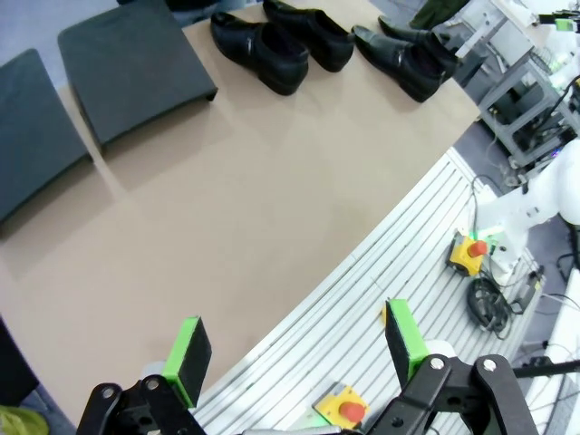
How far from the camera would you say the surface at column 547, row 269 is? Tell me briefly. The camera sees the surface at column 547, row 269 at a depth of 2.036m.
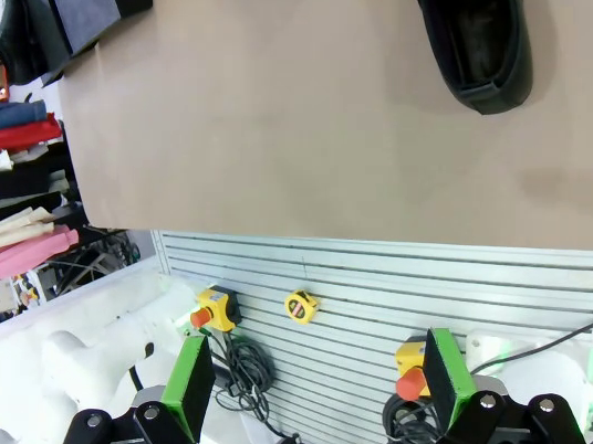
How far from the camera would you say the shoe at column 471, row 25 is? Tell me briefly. The camera sees the shoe at column 471, row 25 at a depth of 0.275m.
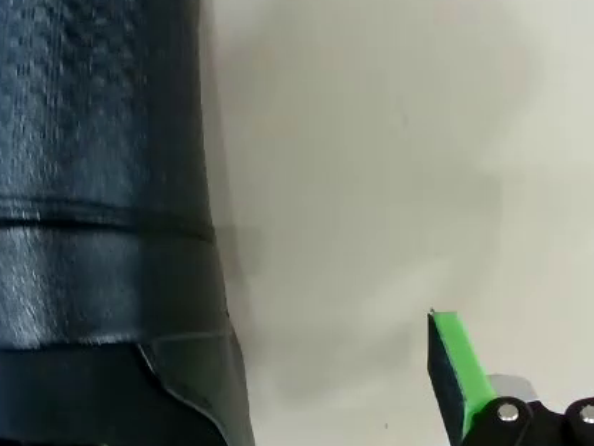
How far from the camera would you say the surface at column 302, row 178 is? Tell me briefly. The camera sees the surface at column 302, row 178 at a depth of 0.172m.
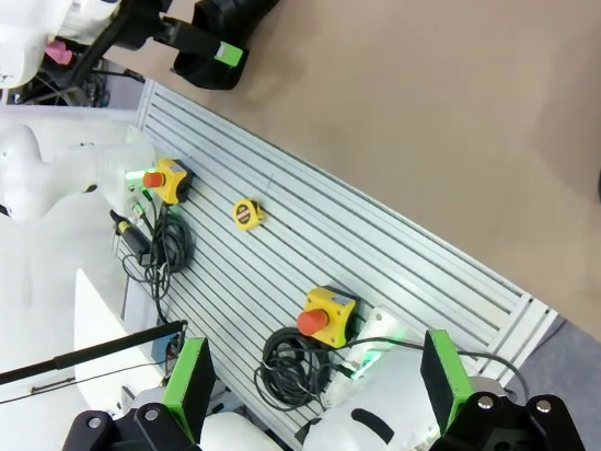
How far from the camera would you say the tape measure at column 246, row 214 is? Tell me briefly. The camera sees the tape measure at column 246, row 214 at a depth of 0.773m.
